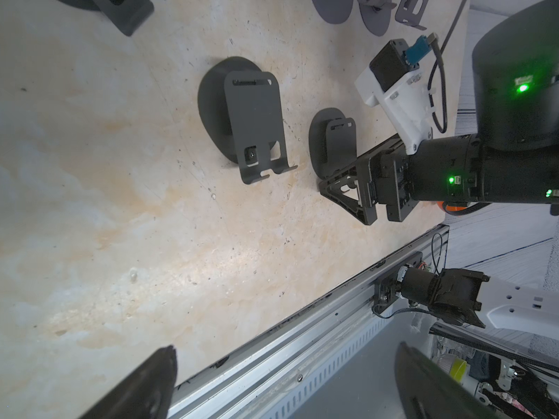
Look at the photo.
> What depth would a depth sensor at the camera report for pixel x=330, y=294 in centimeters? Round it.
35 cm or so.
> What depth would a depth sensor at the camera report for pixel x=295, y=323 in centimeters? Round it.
30 cm or so.
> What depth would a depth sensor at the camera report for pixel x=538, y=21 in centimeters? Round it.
13 cm or so.
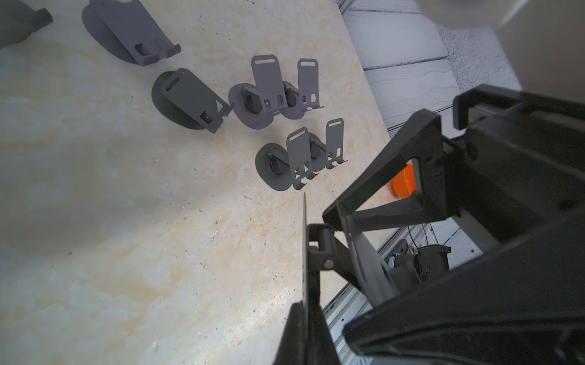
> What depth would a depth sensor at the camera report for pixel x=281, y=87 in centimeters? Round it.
34 cm or so.
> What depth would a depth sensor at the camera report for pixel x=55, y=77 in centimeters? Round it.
22 cm or so.
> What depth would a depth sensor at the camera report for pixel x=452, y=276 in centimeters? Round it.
6 cm or so.
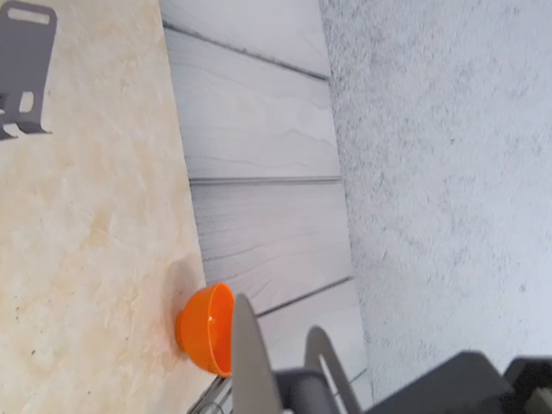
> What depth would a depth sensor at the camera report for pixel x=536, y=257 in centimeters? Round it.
71 cm or so.
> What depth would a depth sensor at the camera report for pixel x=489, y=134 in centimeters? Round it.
70 cm or so.
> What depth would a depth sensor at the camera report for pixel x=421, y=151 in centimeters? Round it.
72 cm or so.
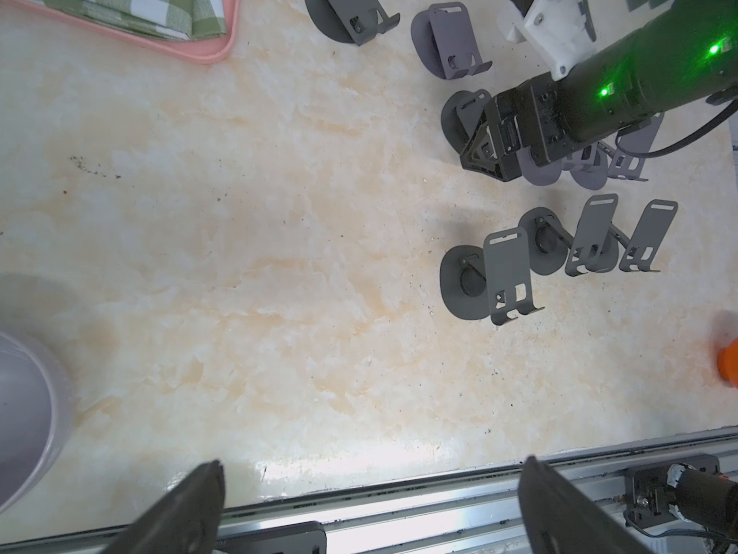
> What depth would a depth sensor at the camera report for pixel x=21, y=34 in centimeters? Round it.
25 cm or so.
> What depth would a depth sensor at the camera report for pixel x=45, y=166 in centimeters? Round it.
25 cm or so.
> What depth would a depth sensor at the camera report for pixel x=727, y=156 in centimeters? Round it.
61 cm or so.
